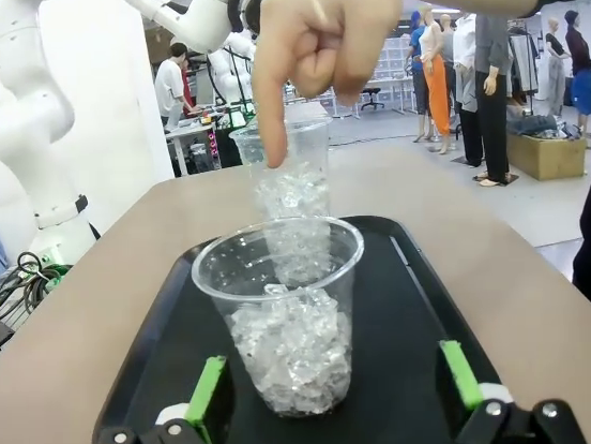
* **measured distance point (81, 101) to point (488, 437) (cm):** 201.3
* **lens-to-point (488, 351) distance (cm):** 22.4
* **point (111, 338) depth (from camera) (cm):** 31.6
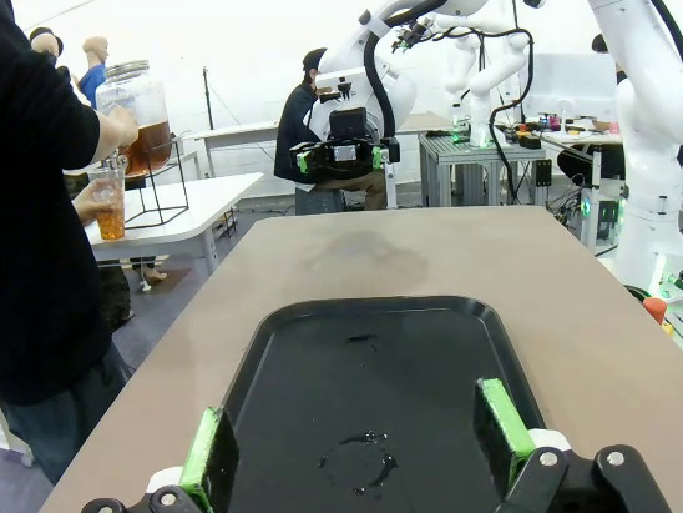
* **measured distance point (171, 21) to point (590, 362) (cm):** 421.3
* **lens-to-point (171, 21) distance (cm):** 349.1
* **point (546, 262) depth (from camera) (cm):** 61.5
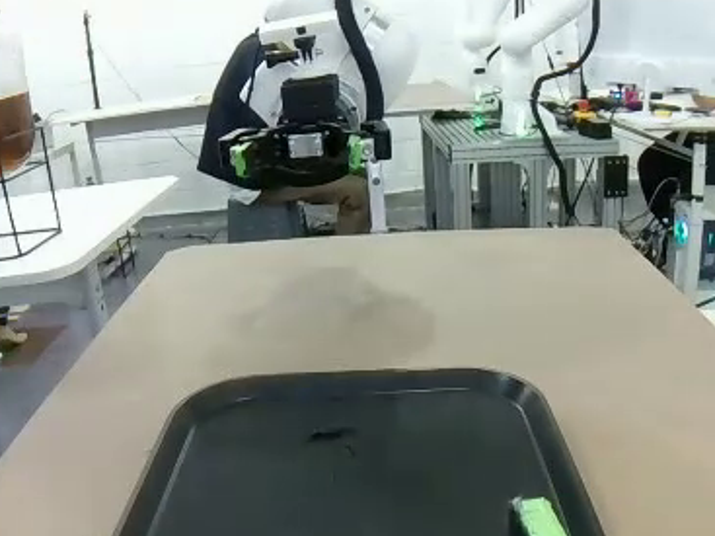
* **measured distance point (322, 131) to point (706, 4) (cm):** 204.5
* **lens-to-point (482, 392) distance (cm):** 51.6
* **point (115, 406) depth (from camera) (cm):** 52.6
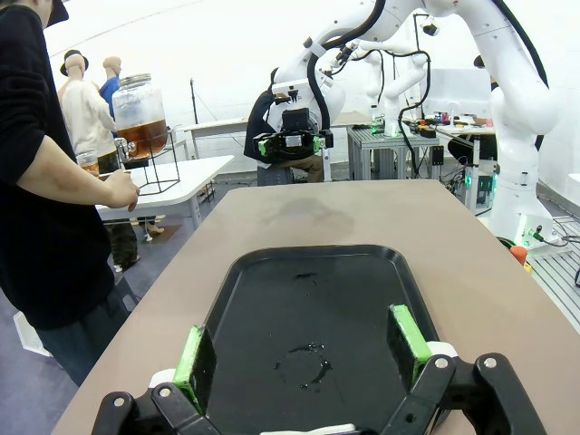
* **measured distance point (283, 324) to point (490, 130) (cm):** 247.3
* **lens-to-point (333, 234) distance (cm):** 60.7
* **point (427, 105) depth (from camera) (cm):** 236.4
